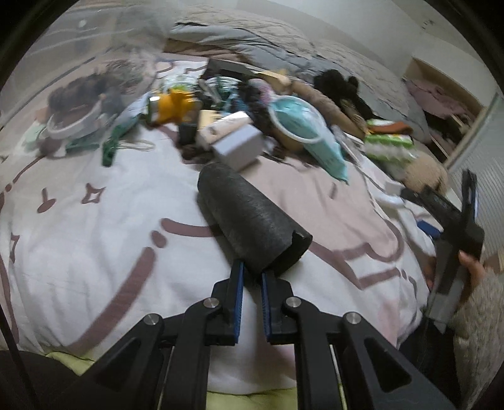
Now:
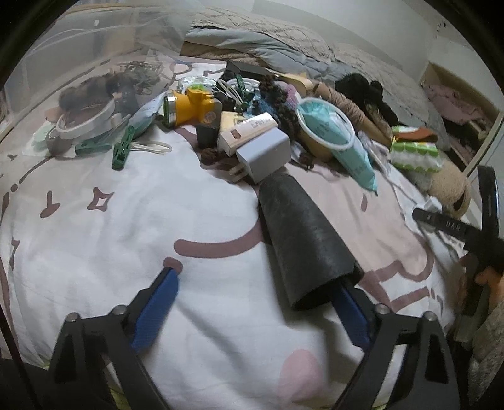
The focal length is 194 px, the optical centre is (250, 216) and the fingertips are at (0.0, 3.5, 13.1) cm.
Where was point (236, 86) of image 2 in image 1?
[215, 85]
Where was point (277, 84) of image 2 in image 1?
[252, 83]
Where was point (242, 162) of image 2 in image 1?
[217, 156]
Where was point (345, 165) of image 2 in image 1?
[316, 157]
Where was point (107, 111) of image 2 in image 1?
[95, 111]
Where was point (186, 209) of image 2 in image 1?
[169, 198]
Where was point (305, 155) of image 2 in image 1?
[278, 148]
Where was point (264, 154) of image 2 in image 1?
[237, 148]
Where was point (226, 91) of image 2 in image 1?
[205, 90]
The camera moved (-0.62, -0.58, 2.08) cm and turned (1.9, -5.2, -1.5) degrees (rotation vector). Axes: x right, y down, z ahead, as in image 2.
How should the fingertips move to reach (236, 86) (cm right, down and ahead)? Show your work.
In image 1: (215, 85)
Lens distortion: too large to triangulate
Depth by eye ≈ 24.4 cm
Right of the camera ≈ -2.0 cm
Down from the camera ≈ -19.4 cm
From the fingertips = (right, down, depth) - fingertips = (-2.0, -19.4, 24.4) - (0.0, 3.5, 13.1) = (-2.0, -22.9, 11.3) cm
Between the fingers? no
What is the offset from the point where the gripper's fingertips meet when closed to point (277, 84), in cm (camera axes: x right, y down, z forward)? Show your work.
In image 1: (252, 83)
Lens distortion: too large to triangulate
Depth by eye ≈ 19.7 cm
Right of the camera ≈ 3.3 cm
Down from the camera ≈ -16.2 cm
From the fingertips = (right, down, depth) - fingertips = (3.3, -16.2, 19.7) - (0.0, 3.5, 13.1) = (3.3, -19.7, 6.6) cm
Between the fingers? no
